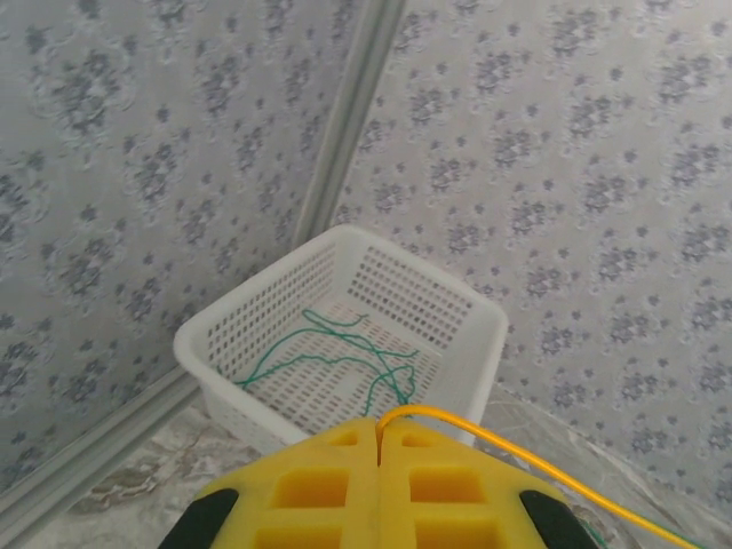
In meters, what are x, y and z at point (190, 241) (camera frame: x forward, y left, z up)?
(0.428, 0.173, 0.032)

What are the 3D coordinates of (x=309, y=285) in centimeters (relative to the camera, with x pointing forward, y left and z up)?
(58.0, 8.0, -1.3)

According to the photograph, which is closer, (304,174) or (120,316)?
(120,316)

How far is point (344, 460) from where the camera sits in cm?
7.3

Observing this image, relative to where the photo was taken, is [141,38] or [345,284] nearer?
[141,38]

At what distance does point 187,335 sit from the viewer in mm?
376

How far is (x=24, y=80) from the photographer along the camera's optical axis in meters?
0.226

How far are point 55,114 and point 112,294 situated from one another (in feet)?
0.534

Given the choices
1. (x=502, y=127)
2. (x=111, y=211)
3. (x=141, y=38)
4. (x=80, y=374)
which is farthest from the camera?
(x=502, y=127)

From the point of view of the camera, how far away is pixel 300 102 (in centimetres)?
47.6

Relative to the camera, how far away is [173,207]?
1.246 ft

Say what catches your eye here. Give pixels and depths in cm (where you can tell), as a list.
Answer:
- yellow cable (515, 452)
- white basket (230, 332): 44.0 cm
- green cables (333, 349)

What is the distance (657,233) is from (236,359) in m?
0.481

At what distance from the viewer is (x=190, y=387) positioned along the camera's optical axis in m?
0.462

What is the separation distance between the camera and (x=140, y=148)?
1.033 ft

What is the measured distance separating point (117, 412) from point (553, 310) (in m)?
0.518

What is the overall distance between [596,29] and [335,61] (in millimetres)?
273

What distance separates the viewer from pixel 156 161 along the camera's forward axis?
0.335 metres
